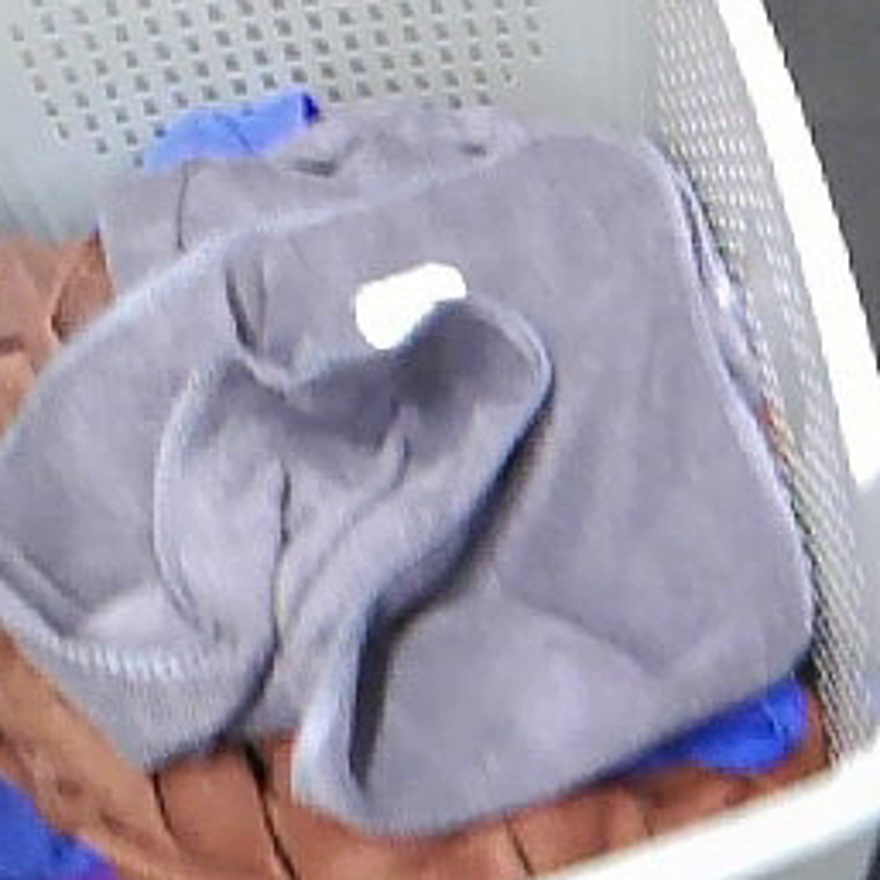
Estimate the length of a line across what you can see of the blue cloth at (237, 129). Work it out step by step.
Real size ≈ 6.0 cm
Edges: (148, 148), (316, 113)
Size in pixels = √((316 − 148)² + (148 − 113)²) = 172 px
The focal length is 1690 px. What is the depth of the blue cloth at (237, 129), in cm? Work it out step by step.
Distance = focal length × real size ÷ size in pixels = 1690 × 6.0 ÷ 172 = 59.0 cm
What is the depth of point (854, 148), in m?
0.628
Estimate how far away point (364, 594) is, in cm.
43.6
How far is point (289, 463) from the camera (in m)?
0.504
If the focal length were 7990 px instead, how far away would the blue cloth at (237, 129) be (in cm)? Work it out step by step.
Distance = focal length × real size ÷ size in pixels = 7990 × 6.0 ÷ 172 = 278.7 cm
